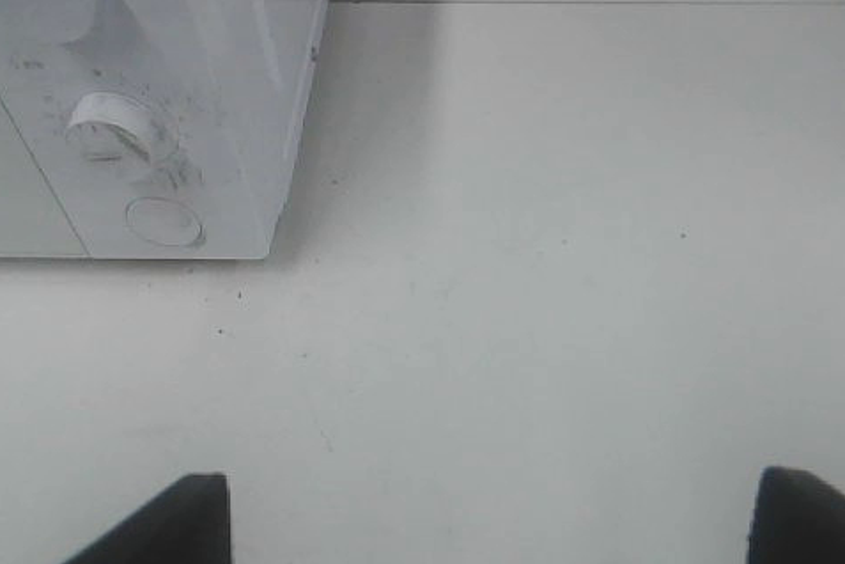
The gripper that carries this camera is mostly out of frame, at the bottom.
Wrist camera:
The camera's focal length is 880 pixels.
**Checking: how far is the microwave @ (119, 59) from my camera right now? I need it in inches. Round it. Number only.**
14

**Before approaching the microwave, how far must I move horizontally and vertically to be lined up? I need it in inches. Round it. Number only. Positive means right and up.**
[-6, +1]

